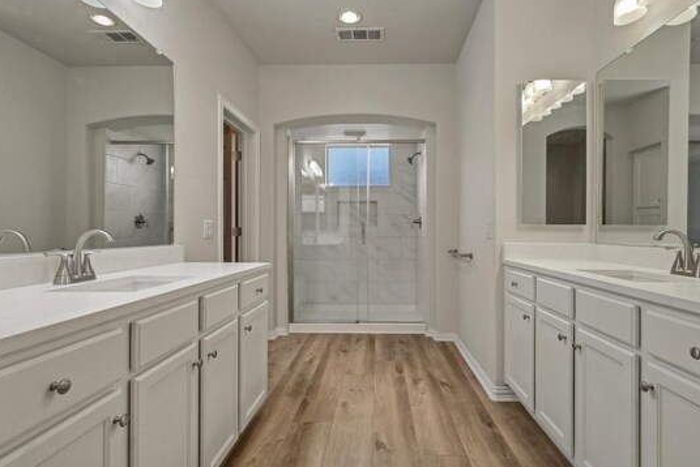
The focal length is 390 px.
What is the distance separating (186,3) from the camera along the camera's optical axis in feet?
8.00

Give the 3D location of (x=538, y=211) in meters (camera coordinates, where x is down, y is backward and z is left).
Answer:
(-0.14, -2.43, -1.19)

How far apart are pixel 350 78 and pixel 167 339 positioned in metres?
3.20

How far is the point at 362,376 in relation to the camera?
9.29 feet

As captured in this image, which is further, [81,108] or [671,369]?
[81,108]

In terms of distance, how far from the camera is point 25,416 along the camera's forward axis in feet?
2.47

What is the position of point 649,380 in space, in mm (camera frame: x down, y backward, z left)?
(438, -1134, -896)

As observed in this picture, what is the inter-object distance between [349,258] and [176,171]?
271 cm

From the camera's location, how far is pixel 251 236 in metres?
3.74

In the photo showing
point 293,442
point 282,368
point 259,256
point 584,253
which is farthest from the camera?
point 259,256

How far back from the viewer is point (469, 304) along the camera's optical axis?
315cm

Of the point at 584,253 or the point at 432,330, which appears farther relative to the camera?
the point at 432,330

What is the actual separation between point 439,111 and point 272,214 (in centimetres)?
192

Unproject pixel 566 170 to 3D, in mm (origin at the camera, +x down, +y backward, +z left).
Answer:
(-404, -2436, -1378)

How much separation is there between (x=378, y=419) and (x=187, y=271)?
1285 mm

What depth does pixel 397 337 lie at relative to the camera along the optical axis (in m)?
3.91

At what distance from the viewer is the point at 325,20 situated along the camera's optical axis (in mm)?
3053

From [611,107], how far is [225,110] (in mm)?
2634

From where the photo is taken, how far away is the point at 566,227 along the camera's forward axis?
2.42 m

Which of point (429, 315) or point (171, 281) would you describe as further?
point (429, 315)

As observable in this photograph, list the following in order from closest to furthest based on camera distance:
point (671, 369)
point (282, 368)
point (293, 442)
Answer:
point (671, 369)
point (293, 442)
point (282, 368)

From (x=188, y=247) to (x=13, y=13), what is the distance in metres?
1.35

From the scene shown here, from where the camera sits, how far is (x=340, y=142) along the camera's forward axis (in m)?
4.32
